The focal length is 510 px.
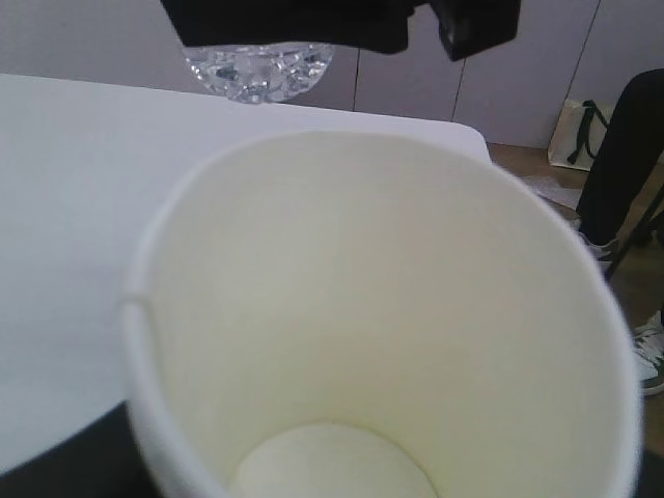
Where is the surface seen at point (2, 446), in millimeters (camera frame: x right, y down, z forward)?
(-125, 82, 195)

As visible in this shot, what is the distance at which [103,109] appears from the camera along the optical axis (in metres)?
0.432

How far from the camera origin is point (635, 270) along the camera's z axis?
155.9 cm

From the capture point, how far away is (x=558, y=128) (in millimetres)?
1976

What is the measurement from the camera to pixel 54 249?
287mm

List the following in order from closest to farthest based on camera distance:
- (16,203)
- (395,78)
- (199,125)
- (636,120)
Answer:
1. (16,203)
2. (199,125)
3. (636,120)
4. (395,78)

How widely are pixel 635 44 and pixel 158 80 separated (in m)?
1.649

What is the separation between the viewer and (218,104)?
45.9 cm

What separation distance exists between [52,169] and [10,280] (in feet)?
0.372

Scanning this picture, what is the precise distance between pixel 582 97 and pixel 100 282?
79.09 inches

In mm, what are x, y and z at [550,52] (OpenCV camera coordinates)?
(763, -628, 1801)

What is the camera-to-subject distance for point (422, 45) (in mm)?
1786

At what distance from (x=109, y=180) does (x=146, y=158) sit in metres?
0.036

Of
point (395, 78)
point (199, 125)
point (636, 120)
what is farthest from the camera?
point (395, 78)

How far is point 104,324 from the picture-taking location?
0.810 feet

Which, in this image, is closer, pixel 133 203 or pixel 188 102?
pixel 133 203

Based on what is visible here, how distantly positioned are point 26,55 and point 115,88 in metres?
0.305

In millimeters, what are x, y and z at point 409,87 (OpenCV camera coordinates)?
(284, -532, 1883)

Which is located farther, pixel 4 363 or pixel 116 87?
pixel 116 87

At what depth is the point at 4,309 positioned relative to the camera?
250 mm

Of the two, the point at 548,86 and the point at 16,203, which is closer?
the point at 16,203

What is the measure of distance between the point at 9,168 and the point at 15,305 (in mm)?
139

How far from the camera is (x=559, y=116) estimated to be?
194.7 centimetres
